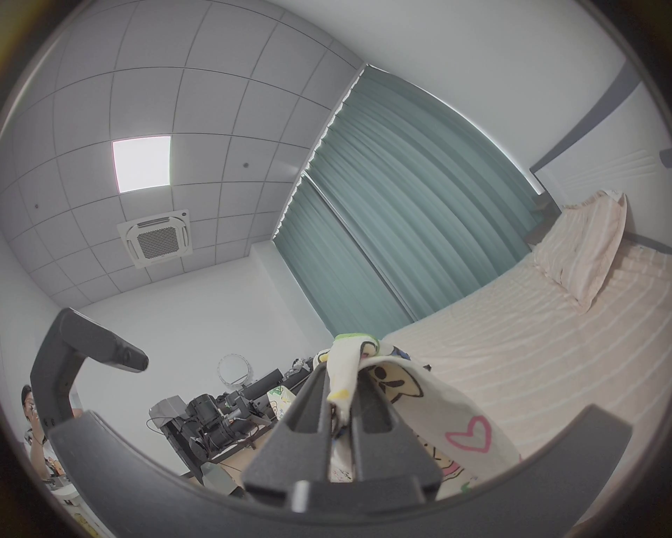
- What distance is the point at (427, 173) from the camera at, in cm?
- approx. 149 cm
- Answer this for the image: the point at (398, 325) closer to the camera than the point at (320, 249)? Yes or no?
- yes
- i need the depth for the point at (309, 145)
Use cm.
- approx. 218 cm
